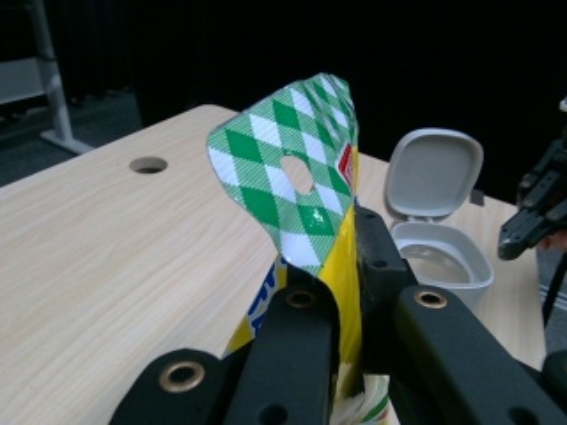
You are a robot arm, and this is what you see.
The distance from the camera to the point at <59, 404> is 27 cm.
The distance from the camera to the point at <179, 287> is 37 cm.
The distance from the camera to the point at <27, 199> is 45 cm.
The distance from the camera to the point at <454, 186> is 32 cm.
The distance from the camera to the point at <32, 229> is 41 cm.
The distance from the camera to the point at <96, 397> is 28 cm.
